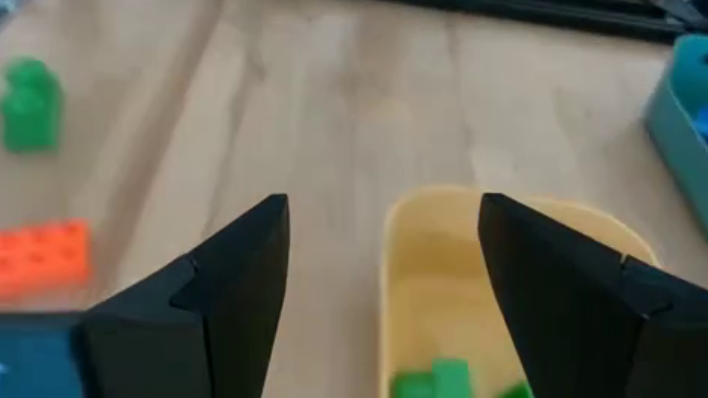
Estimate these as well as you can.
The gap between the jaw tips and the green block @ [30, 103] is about 298 mm.
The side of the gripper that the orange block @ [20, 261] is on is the left.
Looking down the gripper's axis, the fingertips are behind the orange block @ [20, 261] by 120 mm.
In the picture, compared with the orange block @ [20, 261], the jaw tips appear higher.
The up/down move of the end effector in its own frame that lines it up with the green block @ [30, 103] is 39 mm down.
